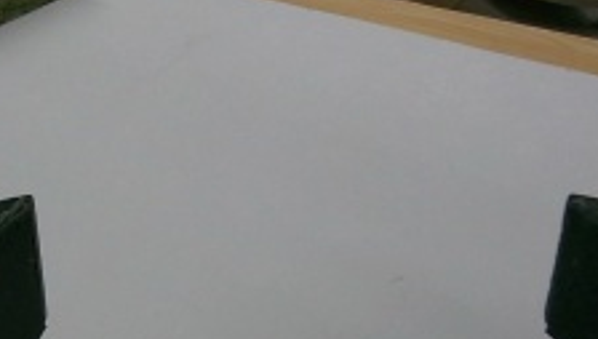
Operator: Does the camera see the surface at column 110, row 289 from a shorter distance than the surface at column 383, row 105?
Robot: Yes.
Operator: From this vantage point, how far off is the surface at column 433, row 236?
Robot: Approximately 27.8 centimetres.
Operator: i need the depth for the surface at column 1, row 166
Robot: Approximately 32.5 centimetres.
Operator: Identify the one closer to the camera: the surface at column 423, row 81 or the surface at column 356, row 177.
Robot: The surface at column 356, row 177.
Operator: How much distance separates the camera from the surface at column 270, row 321?
Robot: Approximately 24.0 centimetres.
Operator: How far would I have to move to get from the surface at column 383, row 105 to the surface at column 110, row 289 in a straight line?
Robot: Approximately 20.0 centimetres.
